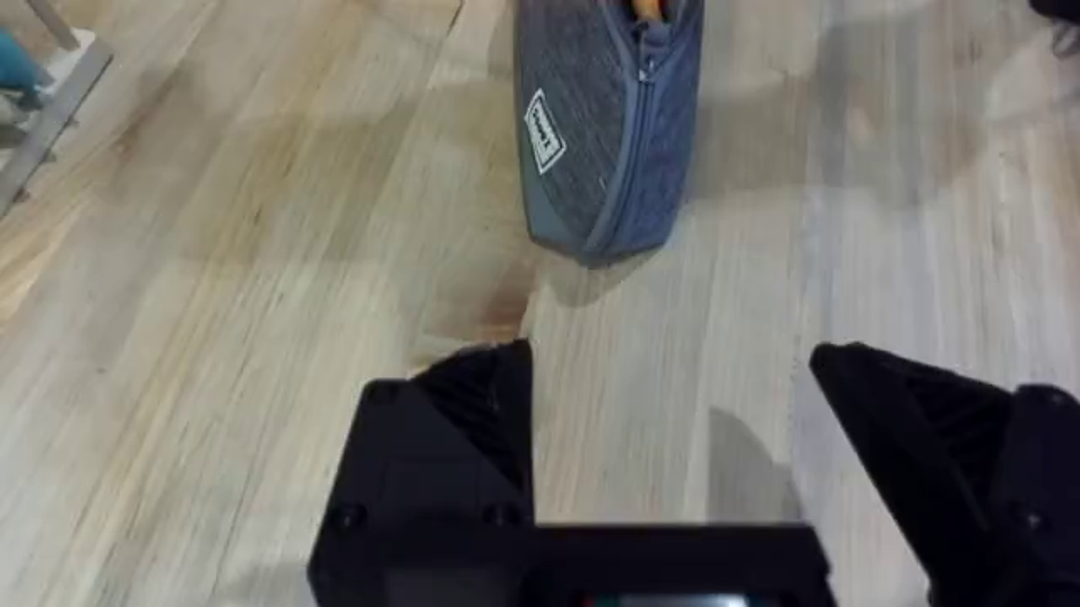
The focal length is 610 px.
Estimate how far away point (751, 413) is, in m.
0.297
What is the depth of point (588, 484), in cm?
27.7
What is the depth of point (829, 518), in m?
0.280
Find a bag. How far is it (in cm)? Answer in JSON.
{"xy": [603, 125], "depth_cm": 26.7}
